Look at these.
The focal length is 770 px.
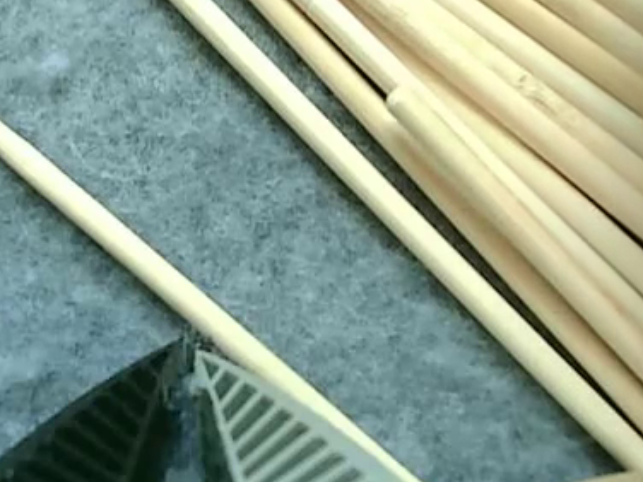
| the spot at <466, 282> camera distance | 5.3 in |
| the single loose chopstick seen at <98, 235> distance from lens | 5.2 in |
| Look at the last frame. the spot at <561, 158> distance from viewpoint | 5.5 in |
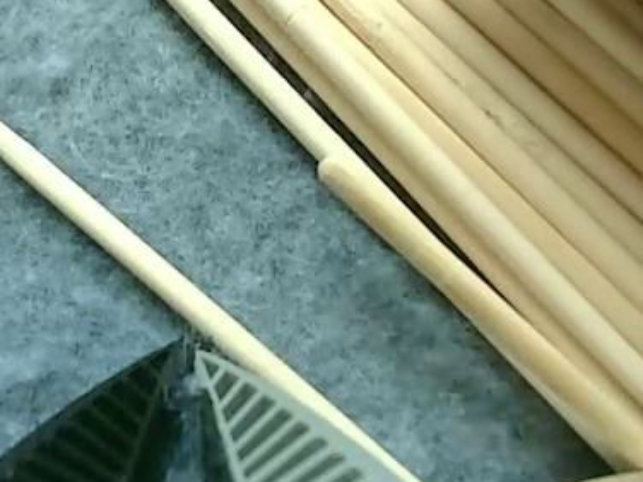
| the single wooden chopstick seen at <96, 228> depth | 5.2 in |
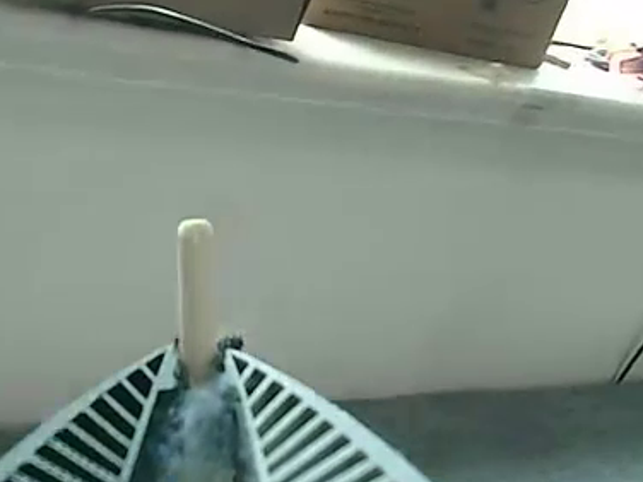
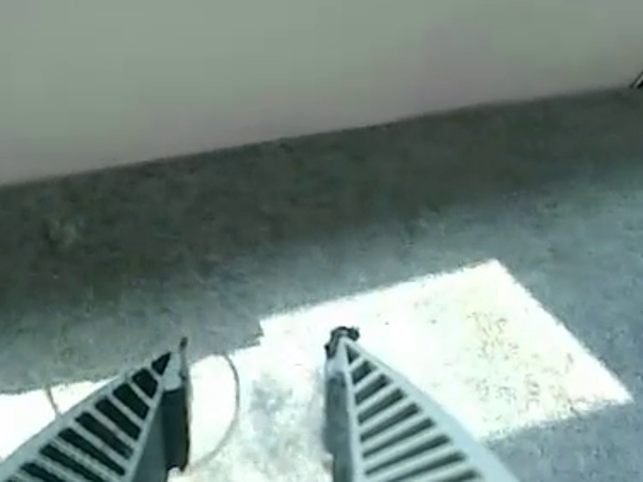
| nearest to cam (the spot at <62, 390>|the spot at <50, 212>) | The spot at <62, 390> |
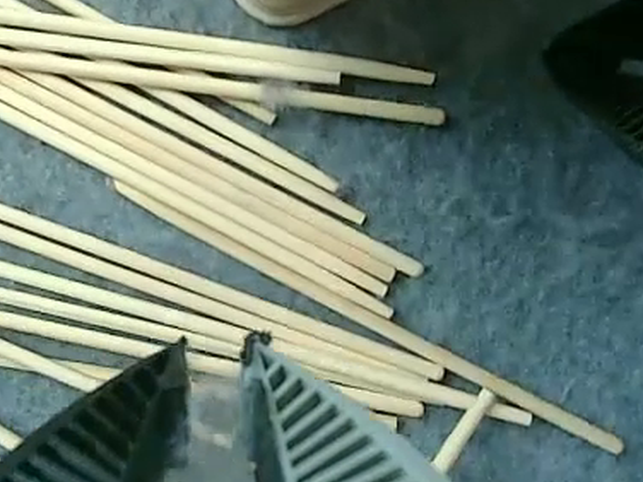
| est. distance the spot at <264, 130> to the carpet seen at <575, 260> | 4.3 in |
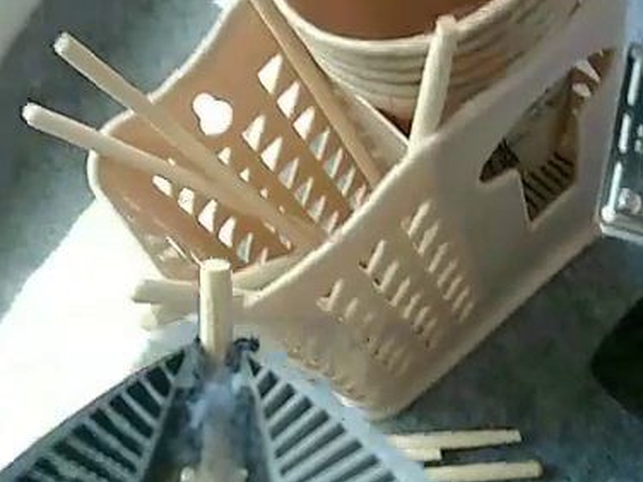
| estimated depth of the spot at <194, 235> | 10.5 in |
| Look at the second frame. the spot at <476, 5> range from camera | 5.6 in |
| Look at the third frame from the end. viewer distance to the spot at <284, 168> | 21.7 in |
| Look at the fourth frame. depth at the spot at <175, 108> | 19.1 in |
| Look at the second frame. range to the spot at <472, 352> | 5.4 in |
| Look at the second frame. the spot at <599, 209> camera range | 5.4 in |
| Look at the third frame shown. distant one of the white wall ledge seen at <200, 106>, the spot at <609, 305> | The spot at <609, 305> |
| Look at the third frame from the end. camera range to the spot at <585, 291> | 21.4 in |
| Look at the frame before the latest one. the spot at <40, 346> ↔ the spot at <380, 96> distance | 5.8 in |
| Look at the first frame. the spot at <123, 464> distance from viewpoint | 3.9 in |
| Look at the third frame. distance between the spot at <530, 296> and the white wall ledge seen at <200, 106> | 14.0 in |
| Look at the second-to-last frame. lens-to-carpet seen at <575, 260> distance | 10.3 in |
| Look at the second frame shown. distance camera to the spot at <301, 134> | 5.3 in |
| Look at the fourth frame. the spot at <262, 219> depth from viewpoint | 20.3 in |
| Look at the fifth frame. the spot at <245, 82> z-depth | 10.2 in |
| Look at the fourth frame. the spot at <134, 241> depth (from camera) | 18.7 in |
